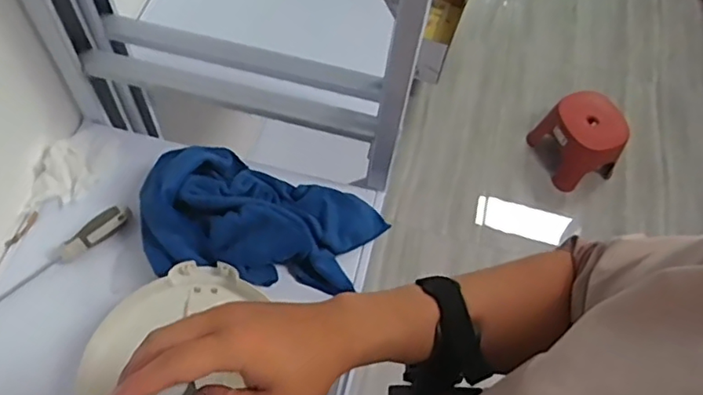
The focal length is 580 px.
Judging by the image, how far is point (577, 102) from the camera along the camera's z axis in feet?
5.902

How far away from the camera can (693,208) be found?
1.970 meters

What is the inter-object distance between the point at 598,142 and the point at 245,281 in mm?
1481

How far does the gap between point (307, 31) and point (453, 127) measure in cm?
150.0

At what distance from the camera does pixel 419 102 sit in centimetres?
206.0

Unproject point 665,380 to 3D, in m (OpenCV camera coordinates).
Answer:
(0.143, 0.083, 0.268)

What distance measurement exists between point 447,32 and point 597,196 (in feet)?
2.527

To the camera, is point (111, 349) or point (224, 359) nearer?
point (224, 359)

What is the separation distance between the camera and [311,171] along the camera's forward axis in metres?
1.303

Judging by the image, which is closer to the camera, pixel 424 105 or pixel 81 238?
pixel 81 238

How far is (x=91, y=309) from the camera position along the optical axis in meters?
0.641

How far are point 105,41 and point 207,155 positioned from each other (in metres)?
0.197

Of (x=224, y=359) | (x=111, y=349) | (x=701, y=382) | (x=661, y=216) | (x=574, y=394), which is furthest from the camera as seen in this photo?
(x=661, y=216)

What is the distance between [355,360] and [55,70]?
52.3 centimetres

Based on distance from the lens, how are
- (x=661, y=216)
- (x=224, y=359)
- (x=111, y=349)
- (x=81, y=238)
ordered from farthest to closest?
(x=661, y=216) → (x=81, y=238) → (x=111, y=349) → (x=224, y=359)

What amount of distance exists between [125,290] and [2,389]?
0.154 m

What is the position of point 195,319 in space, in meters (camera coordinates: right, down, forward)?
(-0.102, 0.080, 0.384)

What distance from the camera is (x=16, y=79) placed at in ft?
2.165

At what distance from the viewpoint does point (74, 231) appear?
2.193 feet

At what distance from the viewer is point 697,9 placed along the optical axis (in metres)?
2.332

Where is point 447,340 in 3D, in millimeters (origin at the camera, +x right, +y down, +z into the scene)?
(72, 107, 441)

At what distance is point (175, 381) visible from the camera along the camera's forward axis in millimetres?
353
